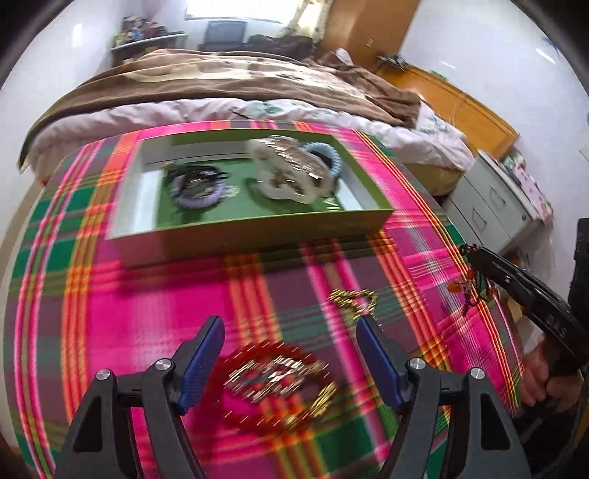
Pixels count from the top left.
farther item, the surface at (239, 168) vs the surface at (212, 272): the surface at (239, 168)
the surface at (447, 331) depth estimate: 17.8 cm
depth of the surface at (194, 364): 7.7 cm
the surface at (328, 314) range from camera: 16.3 cm
